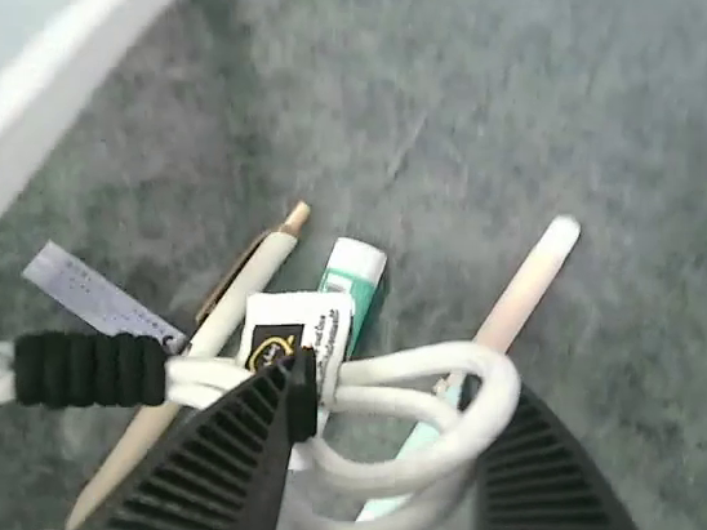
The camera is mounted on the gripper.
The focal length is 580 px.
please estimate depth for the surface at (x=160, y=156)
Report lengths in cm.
Maybe 23.5 centimetres.
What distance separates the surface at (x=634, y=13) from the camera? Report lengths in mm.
243 millimetres.
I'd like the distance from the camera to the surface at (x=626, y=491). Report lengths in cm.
The depth is 20.4 centimetres.
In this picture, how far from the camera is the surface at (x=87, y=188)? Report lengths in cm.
Roughly 23.3 centimetres from the viewpoint.
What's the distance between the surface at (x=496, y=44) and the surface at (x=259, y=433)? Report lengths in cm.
Best guess: 19.7 centimetres.
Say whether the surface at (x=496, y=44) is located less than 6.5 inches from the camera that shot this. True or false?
false
